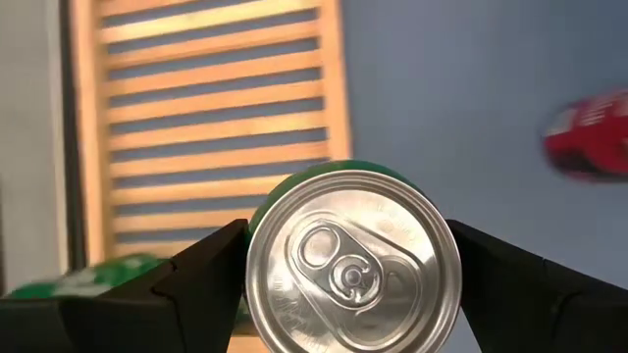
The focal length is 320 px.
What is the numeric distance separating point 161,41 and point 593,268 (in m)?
0.42

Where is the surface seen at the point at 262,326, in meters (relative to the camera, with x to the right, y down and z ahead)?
(-0.015, 0.041, 0.089)

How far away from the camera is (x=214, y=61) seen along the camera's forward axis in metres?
0.30

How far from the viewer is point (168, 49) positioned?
30.1 centimetres

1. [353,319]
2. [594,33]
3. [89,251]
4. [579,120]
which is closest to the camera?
[353,319]

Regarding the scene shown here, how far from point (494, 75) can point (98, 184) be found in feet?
1.19

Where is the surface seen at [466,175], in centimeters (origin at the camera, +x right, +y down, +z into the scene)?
(12.4, -0.3, 26.3)

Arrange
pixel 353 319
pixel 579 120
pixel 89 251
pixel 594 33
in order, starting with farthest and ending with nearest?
1. pixel 89 251
2. pixel 594 33
3. pixel 579 120
4. pixel 353 319

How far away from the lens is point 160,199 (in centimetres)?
29.9

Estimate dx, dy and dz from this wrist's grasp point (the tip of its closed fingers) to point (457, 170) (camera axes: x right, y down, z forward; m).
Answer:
(0.107, -0.027, 0.155)

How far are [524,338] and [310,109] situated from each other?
0.24 metres

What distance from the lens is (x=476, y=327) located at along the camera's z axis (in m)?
0.09

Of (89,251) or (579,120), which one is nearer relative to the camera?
(579,120)

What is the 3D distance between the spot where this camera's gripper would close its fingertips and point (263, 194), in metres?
0.18

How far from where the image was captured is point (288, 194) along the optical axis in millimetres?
95

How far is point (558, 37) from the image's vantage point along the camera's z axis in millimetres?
254

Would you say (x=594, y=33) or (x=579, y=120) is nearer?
(x=579, y=120)

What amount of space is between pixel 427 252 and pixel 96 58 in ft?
1.13

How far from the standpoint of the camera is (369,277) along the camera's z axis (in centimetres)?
9.2

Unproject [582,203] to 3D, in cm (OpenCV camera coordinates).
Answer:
(21.1, 1.9, 24.9)

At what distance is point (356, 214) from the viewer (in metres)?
0.10

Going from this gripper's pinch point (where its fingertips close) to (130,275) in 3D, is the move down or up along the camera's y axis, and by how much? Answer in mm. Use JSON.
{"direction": "down", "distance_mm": 53}

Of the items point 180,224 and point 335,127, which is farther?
point 180,224

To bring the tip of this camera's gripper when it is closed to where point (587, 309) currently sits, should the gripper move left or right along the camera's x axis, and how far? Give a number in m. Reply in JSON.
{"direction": "right", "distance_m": 0.036}

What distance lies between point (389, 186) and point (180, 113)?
26.2 cm

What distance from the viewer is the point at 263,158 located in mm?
284

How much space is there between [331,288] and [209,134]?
23.8 cm
